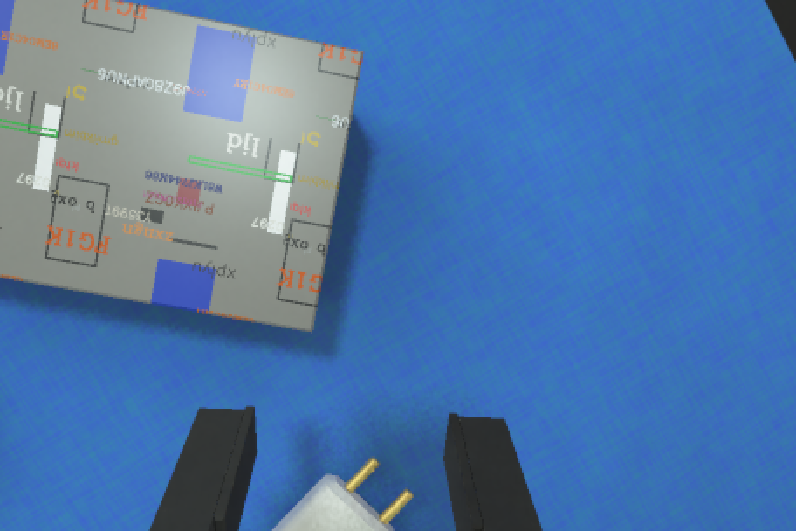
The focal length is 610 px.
Input: I'm the arm. In my wrist camera, how far is the box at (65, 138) above or below where I'm pointing?
Output: Estimate: 4.5 cm up.
Input: How far away is the spot at (54, 372) from the hand's fingertips?
Output: roughly 16.3 cm
Input: How far are the tips of the gripper jaws from the spot at (323, 93)?
Output: 9.6 cm, roughly.
Input: Move the jaws to point at the spot at (68, 126): how far each way?
Output: I'd say 7.9 cm to the left and 4.8 cm up.
Input: What's the remaining forward stroke to the box?
Output: Close to 6.8 cm.
Input: Is the box sitting left or right of the fingertips?
Output: Left, no doubt.
Input: From the tips of the fingers, how far forward along the approach axis is the spot at (68, 126)?
Output: 6.9 cm in the pointing direction.
